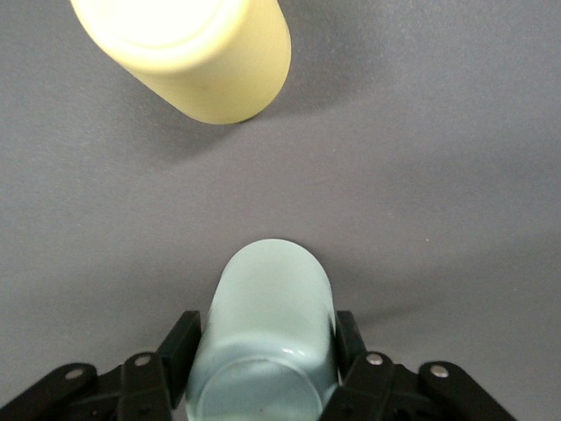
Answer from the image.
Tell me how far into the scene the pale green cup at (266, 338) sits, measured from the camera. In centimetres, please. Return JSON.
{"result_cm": 11.8}
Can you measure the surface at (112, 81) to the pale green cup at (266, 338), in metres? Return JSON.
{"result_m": 0.159}
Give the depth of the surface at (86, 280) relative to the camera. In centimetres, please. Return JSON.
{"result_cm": 20.3}
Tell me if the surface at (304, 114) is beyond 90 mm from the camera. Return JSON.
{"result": true}
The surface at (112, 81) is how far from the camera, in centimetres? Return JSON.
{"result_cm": 18.4}
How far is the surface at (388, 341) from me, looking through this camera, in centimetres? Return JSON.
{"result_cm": 20.6}
